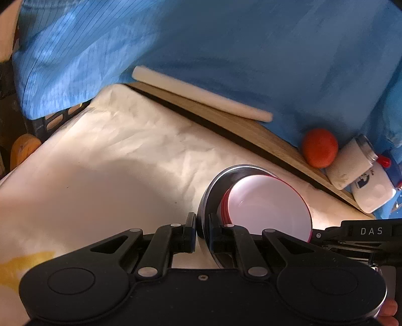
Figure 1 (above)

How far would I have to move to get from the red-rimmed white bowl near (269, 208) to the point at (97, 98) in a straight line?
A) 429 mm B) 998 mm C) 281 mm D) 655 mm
C
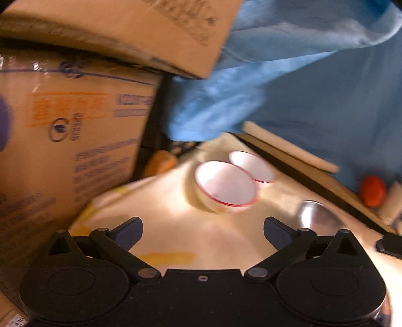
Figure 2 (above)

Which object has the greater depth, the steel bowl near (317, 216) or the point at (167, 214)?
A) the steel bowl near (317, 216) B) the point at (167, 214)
A
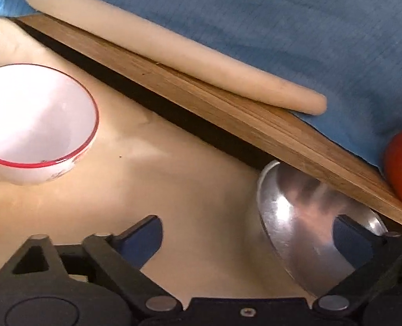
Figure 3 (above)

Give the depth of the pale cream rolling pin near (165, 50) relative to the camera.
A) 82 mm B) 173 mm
B
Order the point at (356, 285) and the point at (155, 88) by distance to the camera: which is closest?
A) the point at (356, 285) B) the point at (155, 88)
A
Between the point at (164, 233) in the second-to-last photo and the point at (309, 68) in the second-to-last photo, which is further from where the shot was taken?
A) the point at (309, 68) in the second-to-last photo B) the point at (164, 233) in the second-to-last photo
A
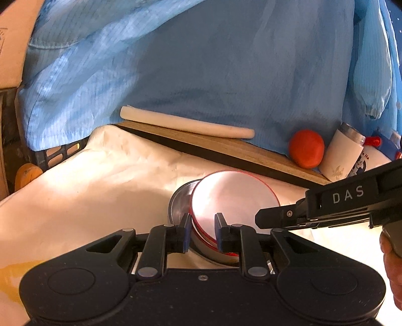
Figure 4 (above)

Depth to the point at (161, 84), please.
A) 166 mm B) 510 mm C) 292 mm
C
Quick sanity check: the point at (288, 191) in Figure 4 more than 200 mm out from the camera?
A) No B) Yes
B
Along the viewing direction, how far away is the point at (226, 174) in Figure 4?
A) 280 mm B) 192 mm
B
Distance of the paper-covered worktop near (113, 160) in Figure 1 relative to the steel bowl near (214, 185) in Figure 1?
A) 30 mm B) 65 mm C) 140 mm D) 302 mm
C
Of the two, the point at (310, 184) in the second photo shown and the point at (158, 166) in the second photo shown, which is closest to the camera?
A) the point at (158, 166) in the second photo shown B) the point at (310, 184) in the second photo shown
A
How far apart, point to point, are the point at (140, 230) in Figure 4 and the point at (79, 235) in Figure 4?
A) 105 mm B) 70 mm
B
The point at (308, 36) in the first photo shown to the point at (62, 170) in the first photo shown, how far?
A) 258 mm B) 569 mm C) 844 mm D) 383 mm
D
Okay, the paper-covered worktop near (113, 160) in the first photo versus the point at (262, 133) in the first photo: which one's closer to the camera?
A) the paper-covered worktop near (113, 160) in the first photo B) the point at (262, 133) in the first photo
A
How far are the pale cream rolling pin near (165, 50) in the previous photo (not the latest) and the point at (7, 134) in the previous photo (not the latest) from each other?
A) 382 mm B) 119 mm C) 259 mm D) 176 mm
B
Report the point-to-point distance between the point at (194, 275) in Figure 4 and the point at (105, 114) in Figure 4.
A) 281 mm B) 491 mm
A
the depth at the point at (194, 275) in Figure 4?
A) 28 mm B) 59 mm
B
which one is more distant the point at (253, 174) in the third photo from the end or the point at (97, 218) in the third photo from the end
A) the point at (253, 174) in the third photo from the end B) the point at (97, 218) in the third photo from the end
A
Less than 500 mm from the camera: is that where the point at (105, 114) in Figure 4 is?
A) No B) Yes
B
